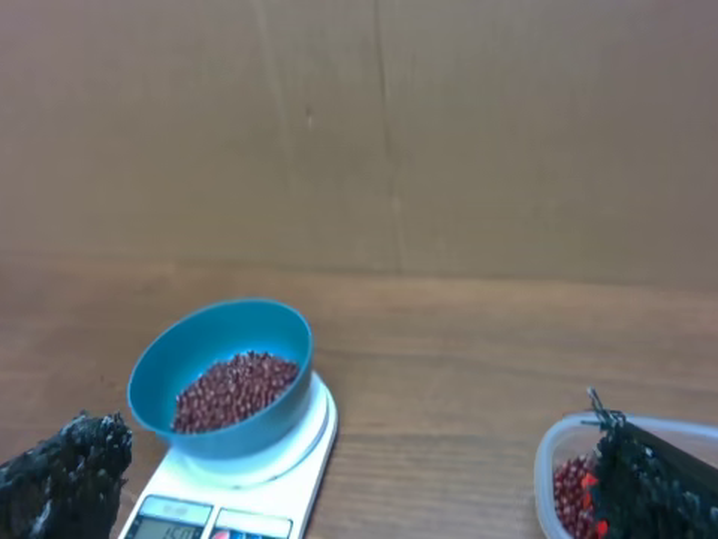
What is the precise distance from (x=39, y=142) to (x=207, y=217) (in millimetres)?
284

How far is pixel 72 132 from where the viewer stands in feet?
2.33

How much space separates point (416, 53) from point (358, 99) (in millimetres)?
85

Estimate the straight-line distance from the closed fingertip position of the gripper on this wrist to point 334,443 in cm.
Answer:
40.0

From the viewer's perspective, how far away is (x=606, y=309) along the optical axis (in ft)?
1.86

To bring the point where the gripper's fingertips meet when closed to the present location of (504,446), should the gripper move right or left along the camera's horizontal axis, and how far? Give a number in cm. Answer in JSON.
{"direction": "right", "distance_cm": 13.2}

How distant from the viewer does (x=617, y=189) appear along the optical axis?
0.54m

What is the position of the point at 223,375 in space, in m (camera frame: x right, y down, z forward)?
(-0.137, 0.107, 0.494)

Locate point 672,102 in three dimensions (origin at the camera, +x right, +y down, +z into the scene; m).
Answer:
(0.313, -0.166, 0.474)

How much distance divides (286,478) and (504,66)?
0.45m

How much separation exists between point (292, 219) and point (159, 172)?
0.687 feet

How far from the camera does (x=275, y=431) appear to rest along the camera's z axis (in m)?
0.41

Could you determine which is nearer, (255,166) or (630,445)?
(630,445)

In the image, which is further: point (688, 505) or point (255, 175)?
point (255, 175)

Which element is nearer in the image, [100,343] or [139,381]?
[139,381]

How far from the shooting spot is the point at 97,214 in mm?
794

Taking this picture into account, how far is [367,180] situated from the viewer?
24.44 inches

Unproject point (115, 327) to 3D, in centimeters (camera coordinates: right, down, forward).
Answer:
(-34.0, 8.1, 68.2)

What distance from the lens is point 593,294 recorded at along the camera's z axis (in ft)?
1.94

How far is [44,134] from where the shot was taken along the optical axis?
0.73 metres

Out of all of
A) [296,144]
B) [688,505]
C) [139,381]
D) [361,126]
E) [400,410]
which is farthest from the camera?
[296,144]

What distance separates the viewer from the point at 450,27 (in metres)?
0.49

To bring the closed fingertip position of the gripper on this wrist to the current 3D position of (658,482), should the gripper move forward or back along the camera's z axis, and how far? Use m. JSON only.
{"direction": "back", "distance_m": 0.018}

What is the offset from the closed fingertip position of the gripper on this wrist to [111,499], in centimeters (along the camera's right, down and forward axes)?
(-4.7, 0.8, -0.6)

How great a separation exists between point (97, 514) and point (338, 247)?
0.61 m

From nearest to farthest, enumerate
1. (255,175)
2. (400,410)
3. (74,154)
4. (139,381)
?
(139,381), (400,410), (255,175), (74,154)

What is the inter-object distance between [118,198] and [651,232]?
746 millimetres
